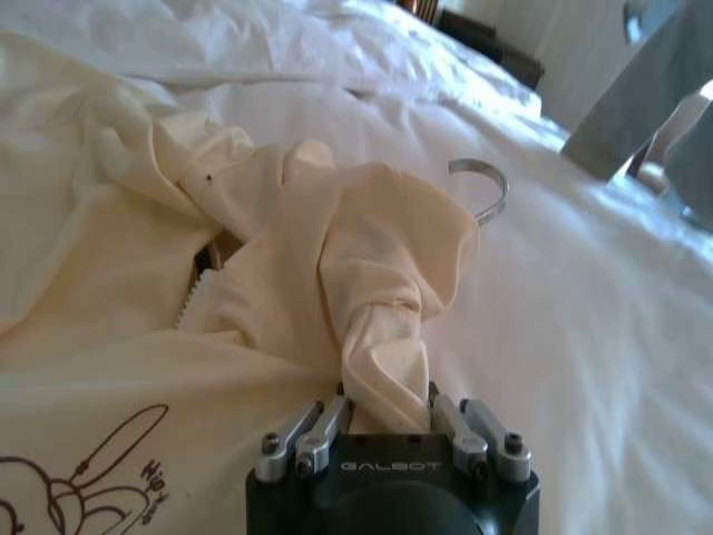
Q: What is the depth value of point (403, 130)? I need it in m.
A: 0.570 m
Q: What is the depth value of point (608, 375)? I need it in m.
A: 0.336 m
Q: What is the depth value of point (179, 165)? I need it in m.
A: 0.251 m
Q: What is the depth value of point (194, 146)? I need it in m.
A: 0.263 m
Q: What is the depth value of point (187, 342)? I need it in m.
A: 0.196 m
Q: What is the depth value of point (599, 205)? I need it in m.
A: 0.722 m
